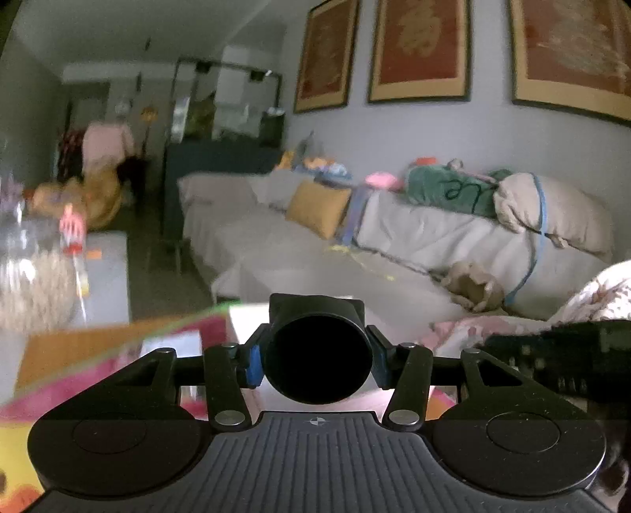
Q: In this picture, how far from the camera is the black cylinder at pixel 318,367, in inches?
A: 4.9
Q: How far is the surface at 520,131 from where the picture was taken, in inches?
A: 35.4
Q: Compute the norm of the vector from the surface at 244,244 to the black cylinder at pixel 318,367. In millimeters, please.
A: 1123
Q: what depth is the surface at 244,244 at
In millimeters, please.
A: 1202
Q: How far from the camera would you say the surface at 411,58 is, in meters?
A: 1.271
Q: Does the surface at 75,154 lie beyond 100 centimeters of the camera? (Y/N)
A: Y
